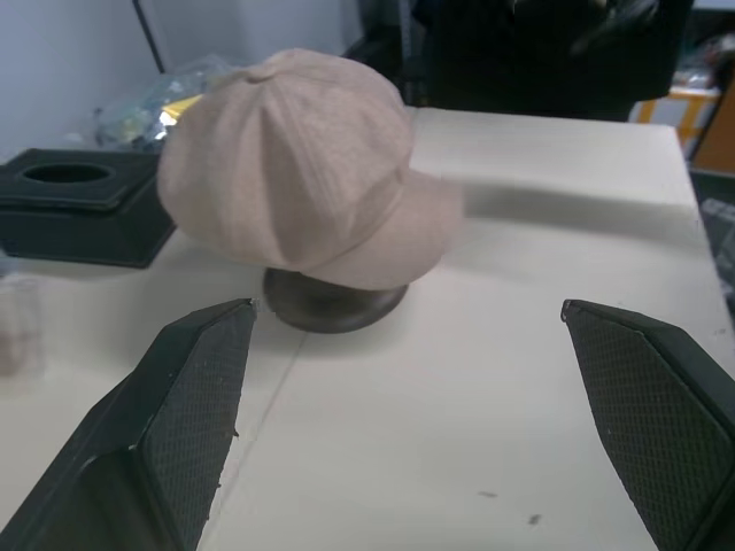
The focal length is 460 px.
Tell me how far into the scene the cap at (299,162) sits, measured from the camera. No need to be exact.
Maybe 11 in.
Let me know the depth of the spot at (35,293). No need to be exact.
Somewhere near 20 in.
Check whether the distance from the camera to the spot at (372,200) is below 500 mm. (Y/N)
Y.
